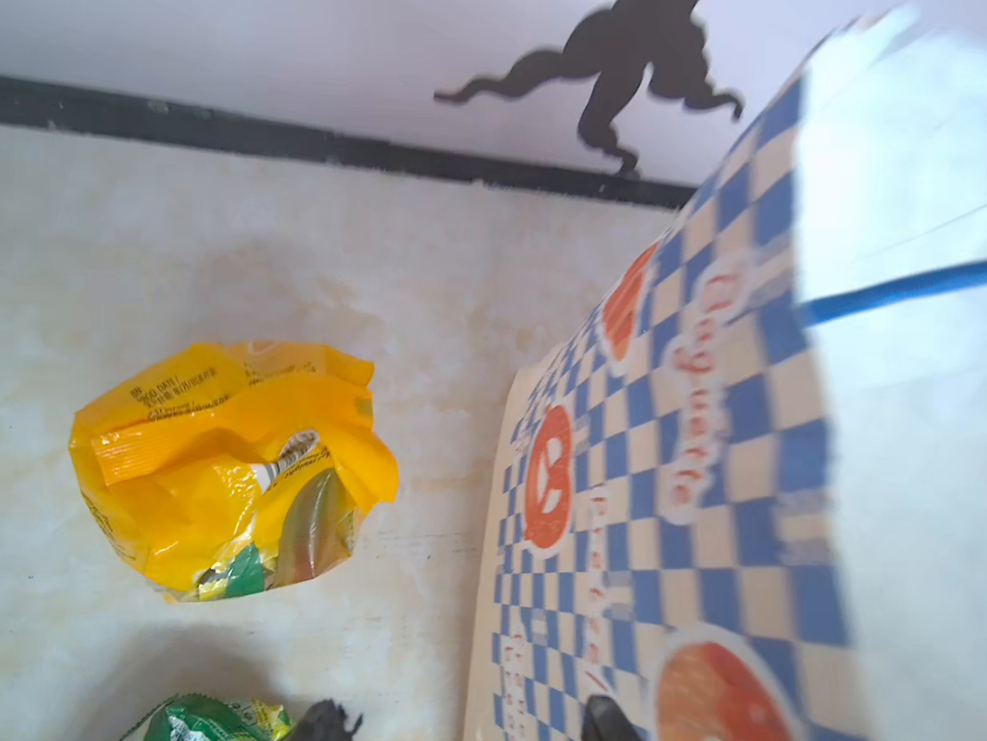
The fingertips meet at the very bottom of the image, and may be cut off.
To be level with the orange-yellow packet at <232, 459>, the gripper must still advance 11.3 centimetres.
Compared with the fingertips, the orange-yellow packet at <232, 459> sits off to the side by 8.3 centimetres to the left.
